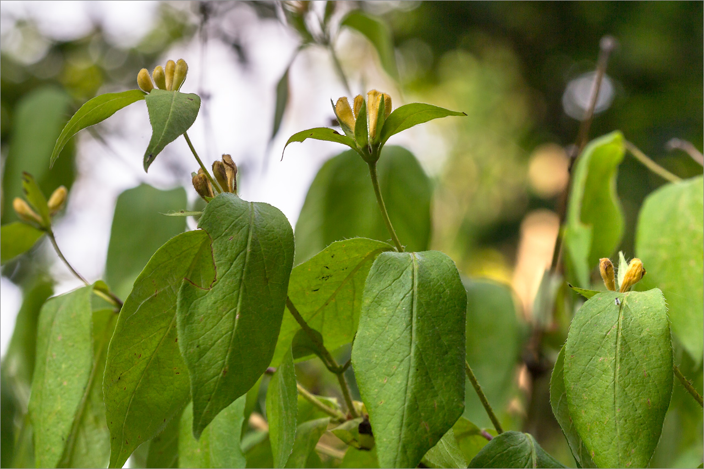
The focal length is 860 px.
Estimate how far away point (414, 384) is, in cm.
20.2
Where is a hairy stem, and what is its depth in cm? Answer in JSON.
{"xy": [383, 205], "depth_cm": 23.6}
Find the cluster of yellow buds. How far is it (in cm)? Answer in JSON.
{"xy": [370, 111], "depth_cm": 23.8}
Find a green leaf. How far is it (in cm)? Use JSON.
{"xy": [234, 303], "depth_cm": 20.8}
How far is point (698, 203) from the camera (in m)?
0.31
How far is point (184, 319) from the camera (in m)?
0.21
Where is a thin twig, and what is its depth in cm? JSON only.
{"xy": [482, 398], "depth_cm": 23.4}
